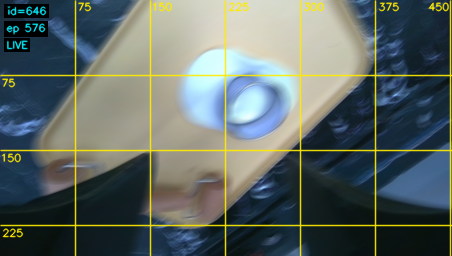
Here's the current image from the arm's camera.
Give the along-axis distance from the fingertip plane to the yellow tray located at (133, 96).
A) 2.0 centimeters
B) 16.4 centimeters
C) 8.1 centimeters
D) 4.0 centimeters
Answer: C
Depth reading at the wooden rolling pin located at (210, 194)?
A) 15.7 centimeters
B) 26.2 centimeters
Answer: B
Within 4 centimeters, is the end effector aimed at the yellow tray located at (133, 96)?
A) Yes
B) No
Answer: B
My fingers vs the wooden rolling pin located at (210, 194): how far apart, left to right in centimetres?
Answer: 1.0 centimeters left
